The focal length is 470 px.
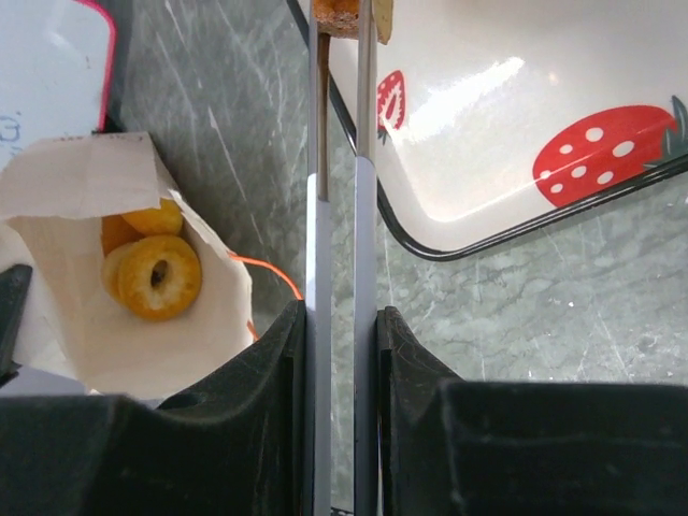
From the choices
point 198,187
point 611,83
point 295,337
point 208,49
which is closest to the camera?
point 295,337

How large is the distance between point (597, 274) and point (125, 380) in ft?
1.323

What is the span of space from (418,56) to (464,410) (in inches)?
10.80

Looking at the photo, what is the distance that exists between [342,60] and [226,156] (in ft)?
0.618

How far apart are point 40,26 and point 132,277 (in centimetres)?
28.2

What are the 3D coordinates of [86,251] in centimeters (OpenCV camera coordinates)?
(-29.7, -0.8, 55.2)

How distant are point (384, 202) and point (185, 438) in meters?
0.272

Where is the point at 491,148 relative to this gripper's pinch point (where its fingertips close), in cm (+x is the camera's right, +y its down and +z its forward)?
(8.1, -7.9, 10.7)

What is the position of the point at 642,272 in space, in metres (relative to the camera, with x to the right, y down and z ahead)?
(0.147, 0.007, 0.221)

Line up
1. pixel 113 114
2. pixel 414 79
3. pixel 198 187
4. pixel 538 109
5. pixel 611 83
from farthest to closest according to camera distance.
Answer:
pixel 113 114
pixel 198 187
pixel 414 79
pixel 538 109
pixel 611 83

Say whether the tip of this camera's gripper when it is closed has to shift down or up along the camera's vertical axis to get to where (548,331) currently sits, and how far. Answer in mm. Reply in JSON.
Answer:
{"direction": "down", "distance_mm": 25}

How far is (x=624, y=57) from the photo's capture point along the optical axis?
19.9 cm

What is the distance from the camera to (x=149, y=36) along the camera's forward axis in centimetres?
50.3

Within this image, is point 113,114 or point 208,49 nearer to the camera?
point 208,49

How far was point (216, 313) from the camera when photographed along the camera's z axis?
490 mm

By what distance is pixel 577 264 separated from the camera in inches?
9.56

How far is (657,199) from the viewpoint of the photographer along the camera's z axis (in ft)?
0.683

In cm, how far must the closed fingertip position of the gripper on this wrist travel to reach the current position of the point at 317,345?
2.2

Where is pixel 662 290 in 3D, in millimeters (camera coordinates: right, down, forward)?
(155, 16, 217)

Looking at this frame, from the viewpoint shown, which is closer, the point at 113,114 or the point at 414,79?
the point at 414,79

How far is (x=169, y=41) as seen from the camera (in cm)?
47.7

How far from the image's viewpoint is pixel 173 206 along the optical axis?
1.640 ft

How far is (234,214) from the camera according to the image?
0.479m

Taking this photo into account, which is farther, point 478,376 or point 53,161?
point 53,161

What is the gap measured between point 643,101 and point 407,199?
14.3cm

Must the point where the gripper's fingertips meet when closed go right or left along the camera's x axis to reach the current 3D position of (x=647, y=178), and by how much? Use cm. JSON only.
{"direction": "right", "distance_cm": 13.2}

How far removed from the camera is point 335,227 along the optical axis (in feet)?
1.219
